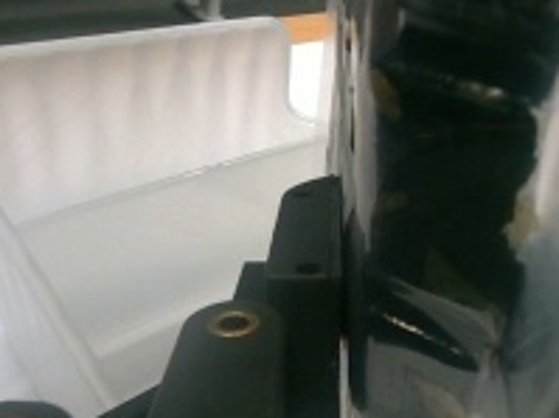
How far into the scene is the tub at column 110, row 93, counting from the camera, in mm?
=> 204 mm
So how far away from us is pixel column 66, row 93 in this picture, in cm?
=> 19.6 cm
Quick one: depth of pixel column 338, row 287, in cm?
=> 8.2 cm
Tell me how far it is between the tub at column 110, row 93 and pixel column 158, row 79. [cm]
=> 1.6 cm
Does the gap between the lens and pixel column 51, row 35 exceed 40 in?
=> yes
